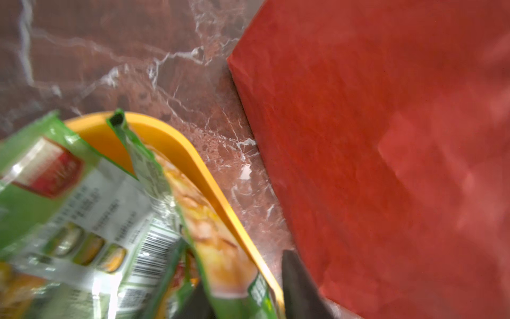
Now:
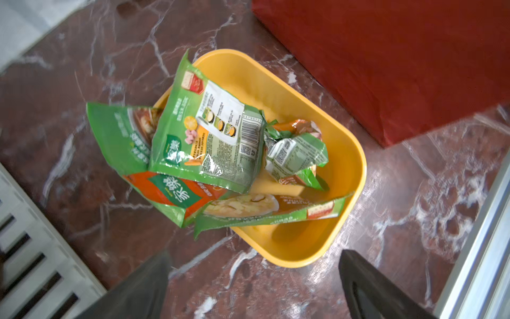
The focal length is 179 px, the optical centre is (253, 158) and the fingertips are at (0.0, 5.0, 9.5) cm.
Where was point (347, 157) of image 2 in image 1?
out of view
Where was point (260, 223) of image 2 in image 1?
out of view
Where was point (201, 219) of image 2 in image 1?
out of view
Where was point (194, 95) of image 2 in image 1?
[35, 202]
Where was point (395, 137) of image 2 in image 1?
[331, 296]
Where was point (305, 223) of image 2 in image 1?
out of view
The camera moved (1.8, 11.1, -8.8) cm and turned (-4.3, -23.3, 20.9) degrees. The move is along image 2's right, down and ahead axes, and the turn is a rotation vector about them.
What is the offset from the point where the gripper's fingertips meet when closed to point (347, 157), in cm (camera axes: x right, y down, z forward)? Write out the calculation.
Match in image 1: out of view, so can't triangulate
Depth by eye ≈ 22.8 cm
Right of the camera = (x − centre x) × depth ÷ focal length = (347 − 253) × 22.8 ÷ 179 = 12.0 cm
Down from the camera = (y − centre y) × depth ÷ focal length = (157 − 158) × 22.8 ÷ 179 = -0.1 cm
Offset = (right, down, depth) − fingertips = (12.0, -0.1, 22.8) − (0.0, 5.0, 9.5) = (12.0, -5.1, 13.3) cm
Between the fingers? no
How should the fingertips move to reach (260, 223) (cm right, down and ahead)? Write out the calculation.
Match in image 1: out of view, so can't triangulate
Depth by eye ≈ 14.5 cm
Right of the camera ≈ 0.5 cm
Down from the camera ≈ 4.9 cm
Offset = (right, down, depth) − fingertips = (0.5, 4.9, 14.5) − (0.0, 5.0, 9.5) = (0.5, -0.1, 5.0) cm
Between the fingers? no
